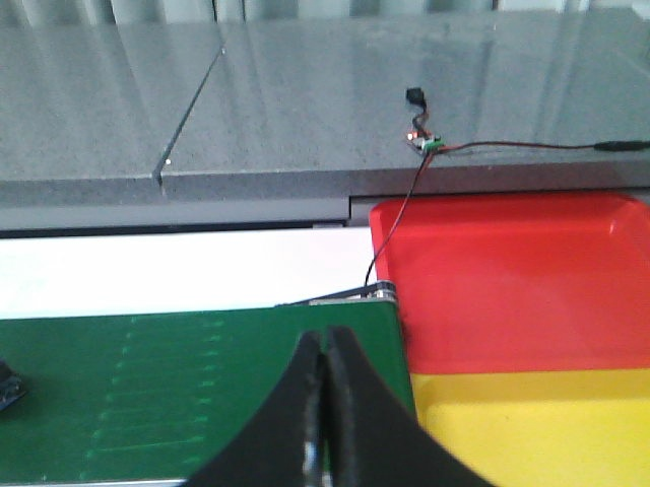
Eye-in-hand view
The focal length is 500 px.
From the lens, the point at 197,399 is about 37 centimeters away.
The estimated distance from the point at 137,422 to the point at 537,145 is 51 centimeters.
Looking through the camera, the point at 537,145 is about 59 centimeters away.
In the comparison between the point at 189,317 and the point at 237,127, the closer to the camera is the point at 189,317.
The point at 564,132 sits 62 centimeters from the camera.
